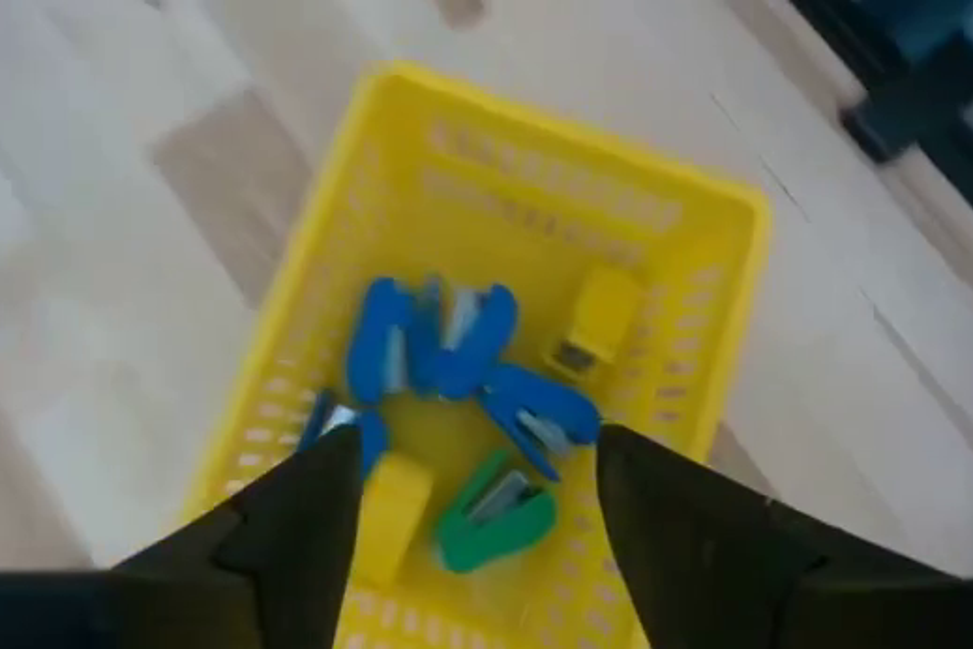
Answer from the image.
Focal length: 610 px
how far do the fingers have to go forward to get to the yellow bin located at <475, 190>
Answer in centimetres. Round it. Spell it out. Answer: eleven centimetres
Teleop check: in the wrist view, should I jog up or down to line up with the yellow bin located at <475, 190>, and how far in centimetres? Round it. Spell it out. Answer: up: three centimetres
